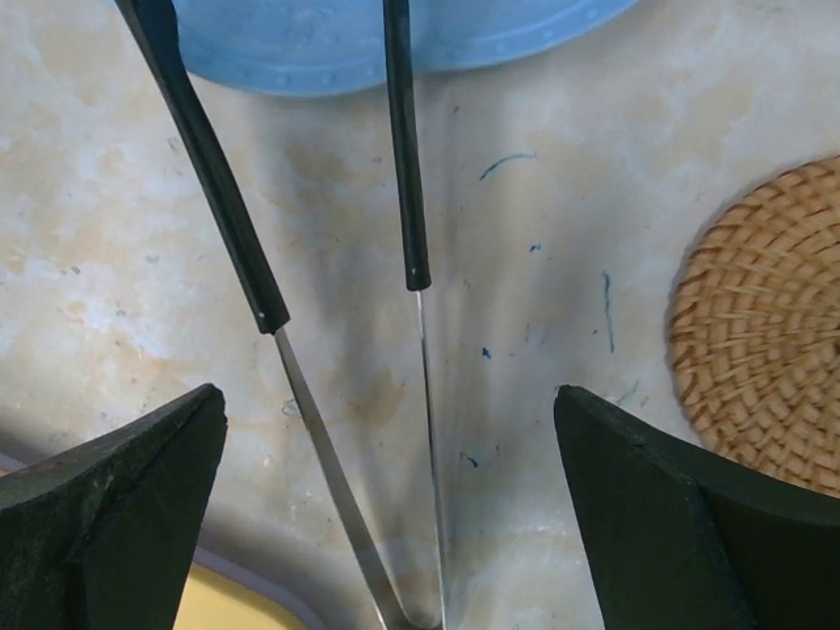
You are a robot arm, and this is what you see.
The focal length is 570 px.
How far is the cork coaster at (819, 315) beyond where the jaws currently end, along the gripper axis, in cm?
approx. 2.3 centimeters
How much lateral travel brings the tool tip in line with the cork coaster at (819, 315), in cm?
12.2 centimeters right
